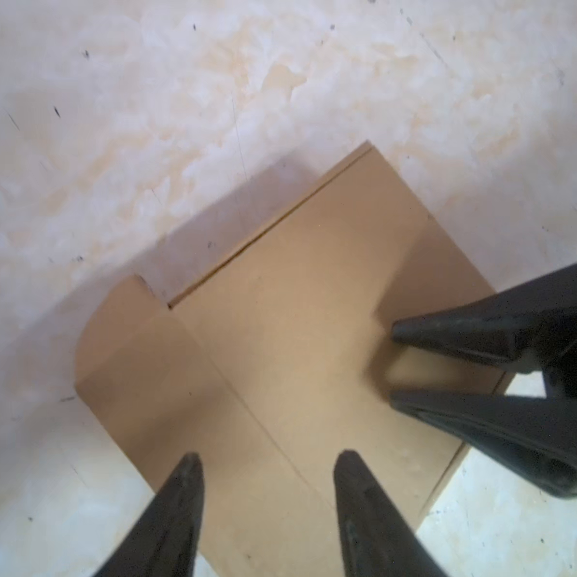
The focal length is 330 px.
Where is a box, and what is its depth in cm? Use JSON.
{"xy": [251, 372], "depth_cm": 14.9}
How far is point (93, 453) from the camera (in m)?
0.172
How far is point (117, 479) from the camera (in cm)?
17.2
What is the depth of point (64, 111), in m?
0.212
